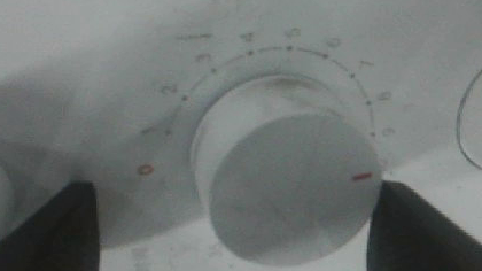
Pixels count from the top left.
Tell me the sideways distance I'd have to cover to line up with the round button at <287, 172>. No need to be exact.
0.01 m right
